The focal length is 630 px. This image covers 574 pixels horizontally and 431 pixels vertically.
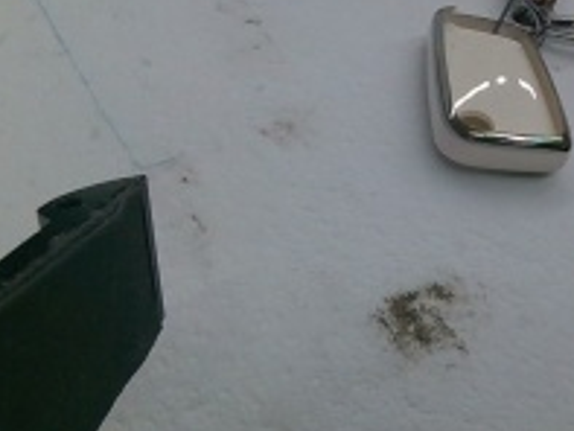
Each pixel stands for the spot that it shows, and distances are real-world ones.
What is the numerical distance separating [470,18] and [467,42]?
1.5 cm

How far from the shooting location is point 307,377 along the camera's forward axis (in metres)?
0.149

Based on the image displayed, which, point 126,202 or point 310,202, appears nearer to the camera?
point 126,202

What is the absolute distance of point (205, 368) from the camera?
15.1 cm

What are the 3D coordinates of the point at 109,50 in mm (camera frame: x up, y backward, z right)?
(55, -218, -57)

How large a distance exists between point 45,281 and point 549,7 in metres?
0.217

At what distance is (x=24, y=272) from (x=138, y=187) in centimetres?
2.6

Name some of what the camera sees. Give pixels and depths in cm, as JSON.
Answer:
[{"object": "glossy key fob", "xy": [496, 91], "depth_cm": 18.7}]

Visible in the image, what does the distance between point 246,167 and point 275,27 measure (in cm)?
6.7

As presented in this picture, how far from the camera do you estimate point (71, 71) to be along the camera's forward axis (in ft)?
0.694

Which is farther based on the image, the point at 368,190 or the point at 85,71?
the point at 85,71

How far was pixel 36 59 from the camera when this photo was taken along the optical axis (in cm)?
21.5

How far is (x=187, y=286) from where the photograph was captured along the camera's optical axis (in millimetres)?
163

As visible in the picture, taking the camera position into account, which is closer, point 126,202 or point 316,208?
point 126,202

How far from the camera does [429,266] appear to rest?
0.166 meters

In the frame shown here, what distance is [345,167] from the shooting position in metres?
0.187

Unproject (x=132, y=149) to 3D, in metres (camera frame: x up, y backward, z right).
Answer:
(0.019, -0.191, -0.043)

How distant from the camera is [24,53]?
216mm
